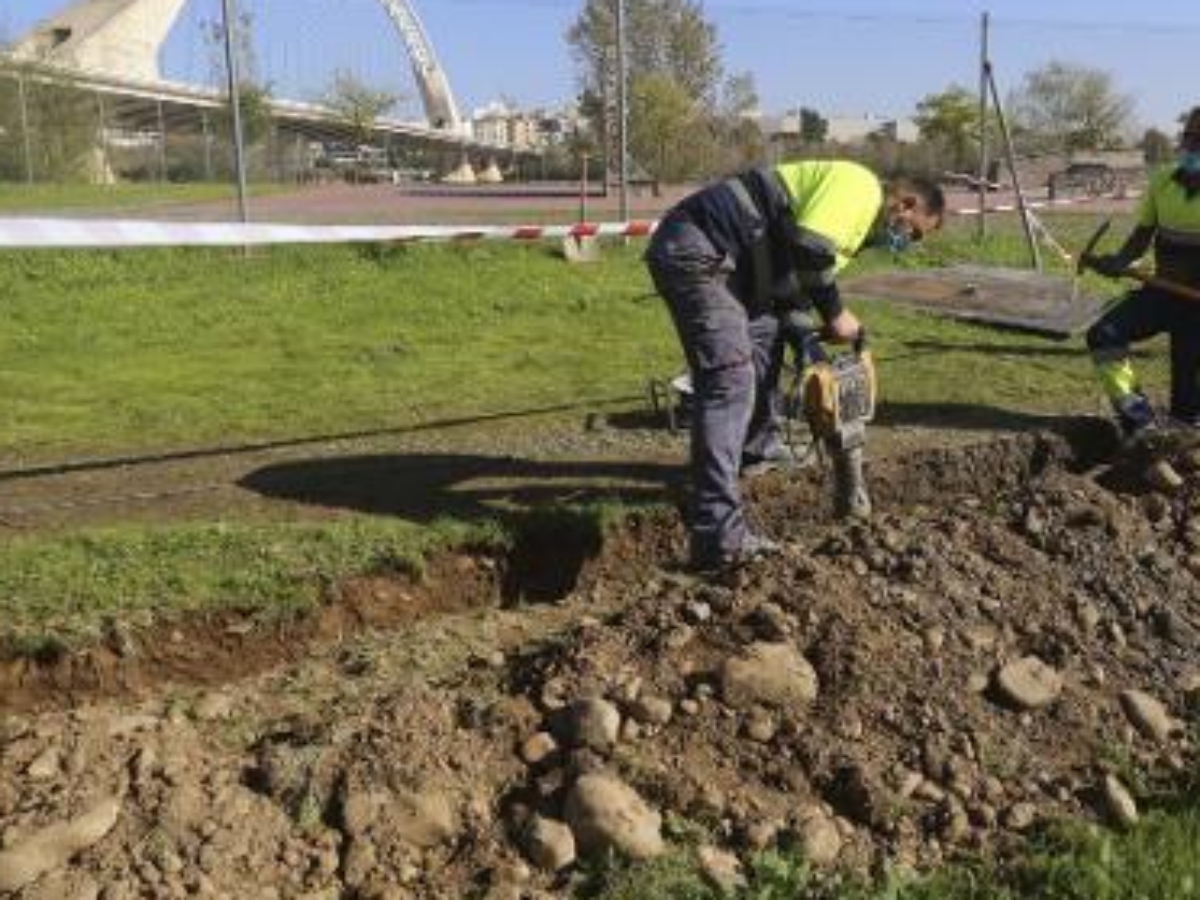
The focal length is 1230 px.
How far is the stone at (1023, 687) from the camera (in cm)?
360.9
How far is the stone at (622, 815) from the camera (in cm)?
289.1
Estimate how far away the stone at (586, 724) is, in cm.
320.3
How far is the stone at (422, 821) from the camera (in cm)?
290.6
